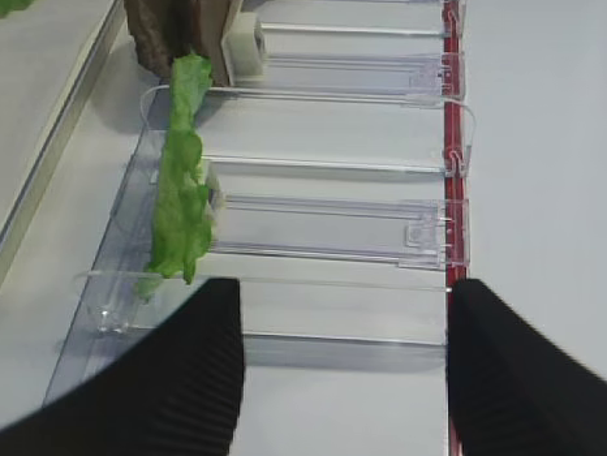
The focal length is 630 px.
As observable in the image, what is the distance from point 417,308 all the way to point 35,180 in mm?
206

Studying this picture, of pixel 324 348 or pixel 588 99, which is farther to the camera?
pixel 588 99

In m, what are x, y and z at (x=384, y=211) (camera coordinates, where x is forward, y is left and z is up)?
(0.335, -0.043, 0.009)

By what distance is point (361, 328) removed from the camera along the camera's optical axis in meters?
0.30

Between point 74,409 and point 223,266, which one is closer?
point 74,409

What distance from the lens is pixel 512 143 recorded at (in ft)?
1.17

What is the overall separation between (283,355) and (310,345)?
1.3 cm

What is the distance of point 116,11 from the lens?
1.387ft

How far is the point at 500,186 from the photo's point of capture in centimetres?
34.1

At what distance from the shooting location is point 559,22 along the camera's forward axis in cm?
41.4

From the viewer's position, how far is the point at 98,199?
0.35 m

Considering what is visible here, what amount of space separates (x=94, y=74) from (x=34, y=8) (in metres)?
0.09

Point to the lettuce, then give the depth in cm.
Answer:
(180, 180), 27.4 cm

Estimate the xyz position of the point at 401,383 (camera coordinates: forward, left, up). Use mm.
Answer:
(285, -44, -68)

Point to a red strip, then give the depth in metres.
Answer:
(455, 121), 0.363 metres

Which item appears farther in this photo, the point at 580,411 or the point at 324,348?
the point at 324,348

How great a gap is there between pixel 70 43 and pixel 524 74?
0.952 feet

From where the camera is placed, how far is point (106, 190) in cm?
35.8

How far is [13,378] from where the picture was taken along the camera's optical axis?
0.30 m
